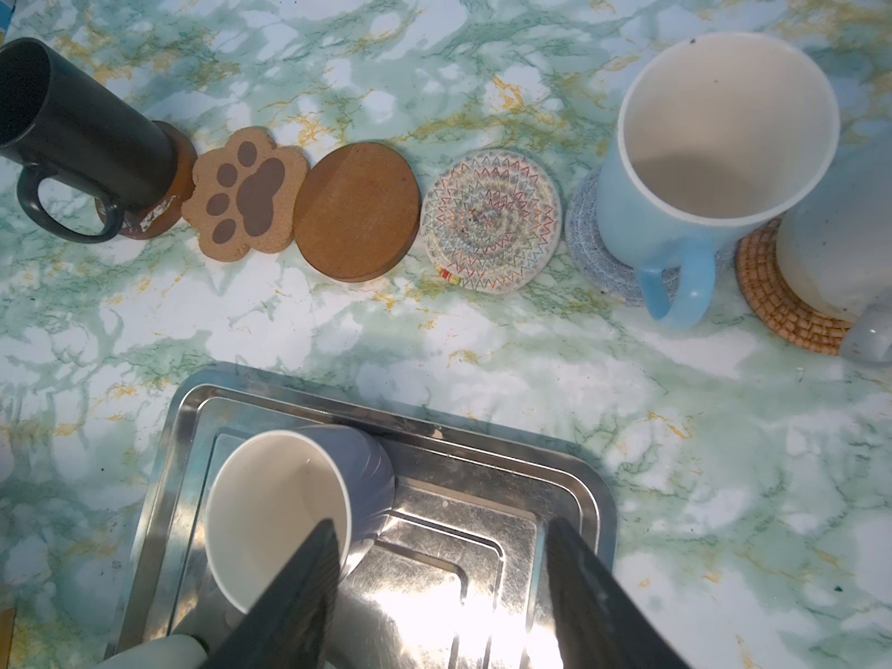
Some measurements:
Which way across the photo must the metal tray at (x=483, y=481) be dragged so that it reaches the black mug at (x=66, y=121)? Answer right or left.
Left

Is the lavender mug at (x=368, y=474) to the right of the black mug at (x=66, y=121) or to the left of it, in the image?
Right

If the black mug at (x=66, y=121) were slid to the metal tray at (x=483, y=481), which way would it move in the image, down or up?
Down

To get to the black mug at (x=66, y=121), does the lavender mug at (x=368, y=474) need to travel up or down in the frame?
Up

